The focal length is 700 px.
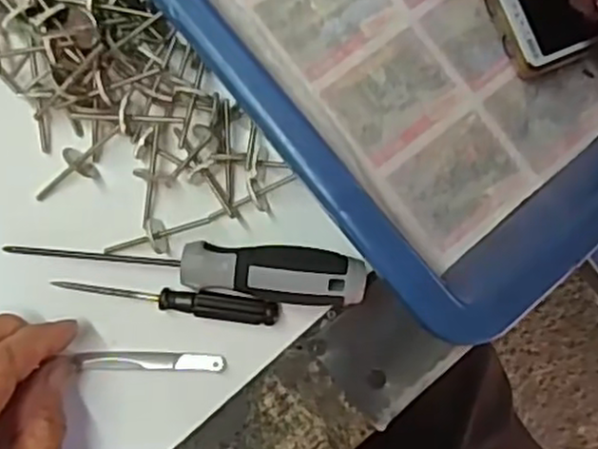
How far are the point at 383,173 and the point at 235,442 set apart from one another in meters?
0.134

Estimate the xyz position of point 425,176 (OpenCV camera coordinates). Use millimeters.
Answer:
(58, -22, 310)

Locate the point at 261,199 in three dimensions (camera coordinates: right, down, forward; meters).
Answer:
(-0.015, -0.011, 0.306)

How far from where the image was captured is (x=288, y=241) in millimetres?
313

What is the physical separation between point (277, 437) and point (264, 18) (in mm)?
184

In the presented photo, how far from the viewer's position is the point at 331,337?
0.311m

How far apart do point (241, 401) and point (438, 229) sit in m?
0.114

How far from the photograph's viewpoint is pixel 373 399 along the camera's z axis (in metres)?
0.312

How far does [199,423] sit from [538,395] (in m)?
0.823

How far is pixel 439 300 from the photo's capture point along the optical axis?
243 mm

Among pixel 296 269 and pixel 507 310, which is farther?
pixel 296 269

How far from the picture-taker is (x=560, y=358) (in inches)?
40.09

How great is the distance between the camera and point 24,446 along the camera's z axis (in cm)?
26.8

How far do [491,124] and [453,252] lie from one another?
6.3cm

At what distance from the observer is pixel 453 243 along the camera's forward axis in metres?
0.308

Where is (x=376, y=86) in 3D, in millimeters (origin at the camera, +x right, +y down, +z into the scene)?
(36, -63, 312)

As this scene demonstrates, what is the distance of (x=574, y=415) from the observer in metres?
1.017

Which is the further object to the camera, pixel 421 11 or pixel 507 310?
pixel 421 11

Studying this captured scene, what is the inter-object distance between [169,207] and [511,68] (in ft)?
0.551

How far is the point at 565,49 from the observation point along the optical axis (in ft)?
0.988
